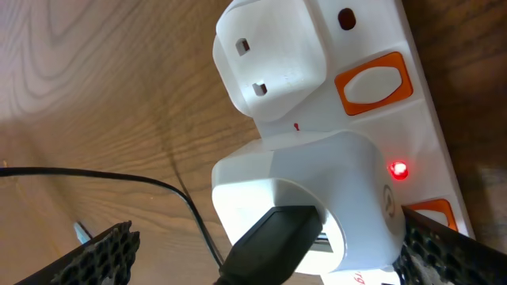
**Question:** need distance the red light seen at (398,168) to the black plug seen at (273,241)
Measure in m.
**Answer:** ~0.056 m

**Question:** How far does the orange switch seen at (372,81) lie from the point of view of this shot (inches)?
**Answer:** ~3.3 in

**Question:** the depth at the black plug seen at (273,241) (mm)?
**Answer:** ~63 mm

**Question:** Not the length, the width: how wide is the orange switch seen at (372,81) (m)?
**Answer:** ~0.015 m

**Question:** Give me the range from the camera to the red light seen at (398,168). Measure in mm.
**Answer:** ~90 mm

